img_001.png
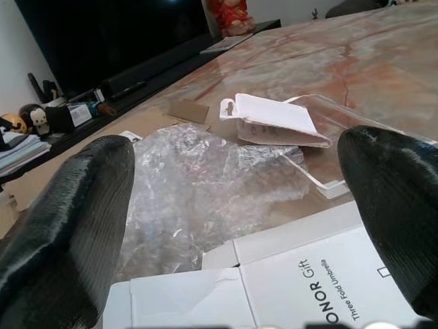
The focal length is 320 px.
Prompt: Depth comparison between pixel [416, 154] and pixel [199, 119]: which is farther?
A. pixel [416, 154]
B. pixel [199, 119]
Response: B

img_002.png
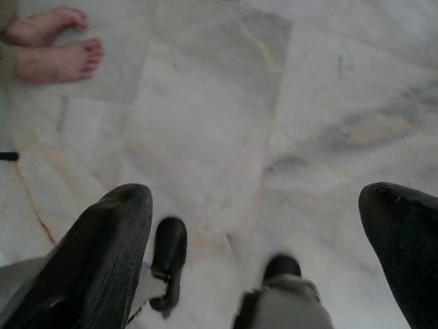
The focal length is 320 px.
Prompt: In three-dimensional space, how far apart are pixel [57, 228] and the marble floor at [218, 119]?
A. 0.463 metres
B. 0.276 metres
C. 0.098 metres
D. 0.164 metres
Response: A

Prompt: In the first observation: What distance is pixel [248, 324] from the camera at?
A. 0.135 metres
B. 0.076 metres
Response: A

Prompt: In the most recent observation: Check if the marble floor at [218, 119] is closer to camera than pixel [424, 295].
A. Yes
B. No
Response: B

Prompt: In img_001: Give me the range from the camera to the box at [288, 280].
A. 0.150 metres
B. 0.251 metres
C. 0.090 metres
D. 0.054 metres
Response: A

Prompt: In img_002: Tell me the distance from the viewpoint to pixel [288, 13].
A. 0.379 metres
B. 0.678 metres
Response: B

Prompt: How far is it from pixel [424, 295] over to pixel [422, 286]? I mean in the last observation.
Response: 0.002 metres.

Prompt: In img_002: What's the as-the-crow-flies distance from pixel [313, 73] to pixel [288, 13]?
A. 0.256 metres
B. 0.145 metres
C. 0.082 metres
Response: B

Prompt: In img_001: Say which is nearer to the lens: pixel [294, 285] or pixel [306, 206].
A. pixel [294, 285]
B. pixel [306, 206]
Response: A

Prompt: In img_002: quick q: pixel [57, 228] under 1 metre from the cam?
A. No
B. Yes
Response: B

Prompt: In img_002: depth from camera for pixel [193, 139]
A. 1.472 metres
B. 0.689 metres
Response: B

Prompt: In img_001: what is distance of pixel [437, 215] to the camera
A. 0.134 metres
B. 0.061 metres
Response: B

